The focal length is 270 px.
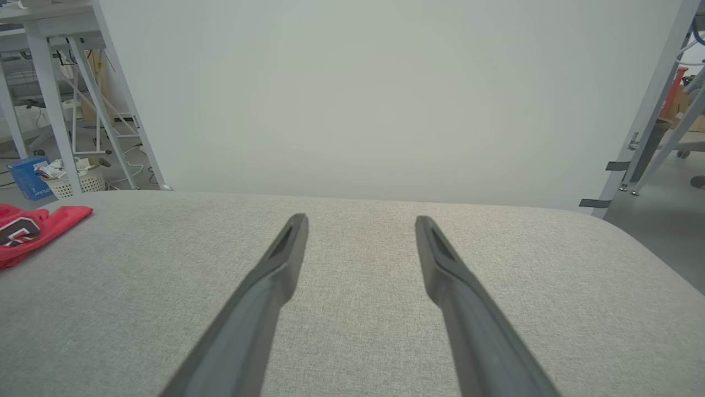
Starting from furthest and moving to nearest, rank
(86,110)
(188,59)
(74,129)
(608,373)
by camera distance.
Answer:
(86,110), (74,129), (188,59), (608,373)

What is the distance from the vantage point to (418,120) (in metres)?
0.59

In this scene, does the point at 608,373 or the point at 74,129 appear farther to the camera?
the point at 74,129

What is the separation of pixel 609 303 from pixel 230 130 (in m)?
0.77

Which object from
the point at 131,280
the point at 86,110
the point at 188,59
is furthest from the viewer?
the point at 86,110

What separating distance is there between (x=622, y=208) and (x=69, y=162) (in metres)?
2.33

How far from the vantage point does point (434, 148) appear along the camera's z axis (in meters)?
0.61

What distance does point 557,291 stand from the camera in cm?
27.9

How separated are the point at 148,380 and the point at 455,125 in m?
0.62

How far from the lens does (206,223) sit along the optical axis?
403 mm

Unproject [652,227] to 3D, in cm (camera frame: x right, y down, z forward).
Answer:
(123.4, 12.3, 104.0)

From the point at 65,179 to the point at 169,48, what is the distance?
1.11 metres

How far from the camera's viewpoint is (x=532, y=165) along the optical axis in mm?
591

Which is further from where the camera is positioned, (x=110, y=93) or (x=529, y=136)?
(x=110, y=93)

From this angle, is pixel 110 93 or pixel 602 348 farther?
pixel 110 93

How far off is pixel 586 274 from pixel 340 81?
529mm

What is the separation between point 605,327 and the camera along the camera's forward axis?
0.24 metres

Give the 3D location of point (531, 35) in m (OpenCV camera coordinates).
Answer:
(0.328, -0.294, 0.475)

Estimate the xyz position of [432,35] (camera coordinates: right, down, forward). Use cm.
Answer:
(15.5, -30.7, 50.7)

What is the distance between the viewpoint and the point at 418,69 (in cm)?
54.1

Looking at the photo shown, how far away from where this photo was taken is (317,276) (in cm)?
30.1

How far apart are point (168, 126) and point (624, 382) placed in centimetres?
95.0

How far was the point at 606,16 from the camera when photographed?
438mm
